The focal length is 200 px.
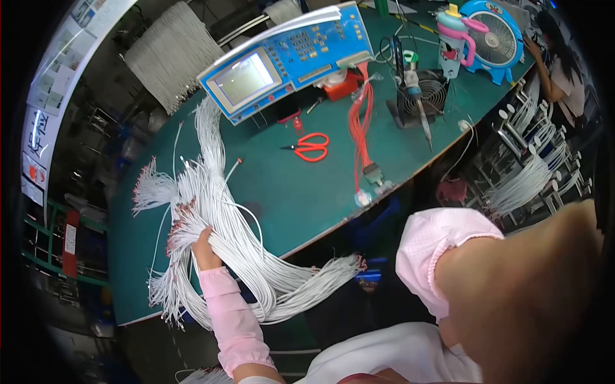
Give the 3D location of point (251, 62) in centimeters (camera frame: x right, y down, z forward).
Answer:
(-13.7, -28.3, 37.6)

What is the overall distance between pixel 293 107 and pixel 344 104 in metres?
0.15

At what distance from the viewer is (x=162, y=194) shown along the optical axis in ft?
1.94

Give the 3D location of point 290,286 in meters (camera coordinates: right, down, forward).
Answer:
(-0.047, 0.237, 0.410)

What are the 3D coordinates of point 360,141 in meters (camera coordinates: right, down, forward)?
(0.114, -0.097, 0.430)

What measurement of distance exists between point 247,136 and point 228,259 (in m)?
0.37

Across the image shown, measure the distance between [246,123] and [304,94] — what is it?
0.21m

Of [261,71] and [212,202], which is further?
[212,202]

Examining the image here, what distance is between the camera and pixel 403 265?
0.441 ft

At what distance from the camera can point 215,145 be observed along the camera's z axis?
56.4cm

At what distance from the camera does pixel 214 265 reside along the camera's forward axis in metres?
0.36

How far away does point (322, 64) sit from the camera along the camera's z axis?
1.360ft

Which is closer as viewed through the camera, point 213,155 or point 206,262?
point 206,262

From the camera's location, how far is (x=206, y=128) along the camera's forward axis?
59.8 cm

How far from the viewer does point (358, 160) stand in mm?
422

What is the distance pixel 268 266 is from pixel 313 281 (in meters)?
0.14

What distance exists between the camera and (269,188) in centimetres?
47.6

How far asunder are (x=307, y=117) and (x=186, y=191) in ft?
1.46

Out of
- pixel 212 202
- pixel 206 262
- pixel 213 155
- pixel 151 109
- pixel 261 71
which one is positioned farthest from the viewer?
pixel 151 109

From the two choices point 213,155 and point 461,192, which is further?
point 461,192

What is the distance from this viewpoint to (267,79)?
0.42 meters

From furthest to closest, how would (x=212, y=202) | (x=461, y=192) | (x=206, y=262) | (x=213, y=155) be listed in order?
(x=461, y=192) → (x=213, y=155) → (x=212, y=202) → (x=206, y=262)

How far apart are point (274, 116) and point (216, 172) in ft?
0.77
